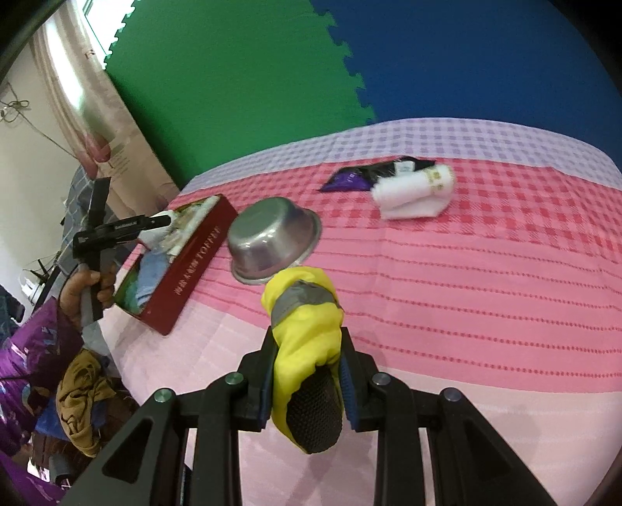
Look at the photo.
| point column 376, row 134 vs point column 297, row 369 farther | Point column 376, row 134. |
| point column 410, row 399 z-depth | 0.067 m. |
| distance from camera to point column 409, row 402 | 0.065 m. |
